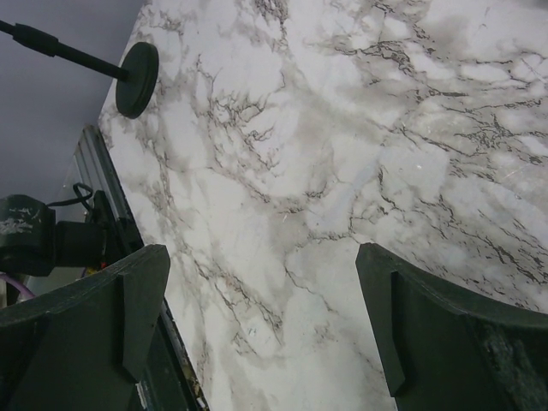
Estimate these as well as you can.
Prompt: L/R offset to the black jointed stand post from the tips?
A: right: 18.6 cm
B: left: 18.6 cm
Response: B

